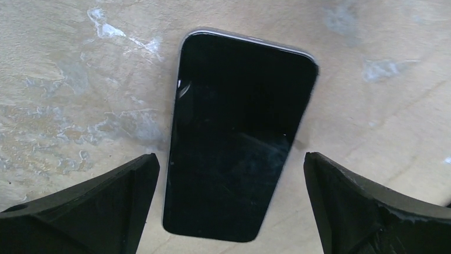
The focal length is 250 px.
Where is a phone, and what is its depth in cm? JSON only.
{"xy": [247, 78], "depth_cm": 12.6}
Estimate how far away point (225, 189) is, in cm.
16.2
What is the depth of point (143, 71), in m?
0.133
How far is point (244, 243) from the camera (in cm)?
20.5
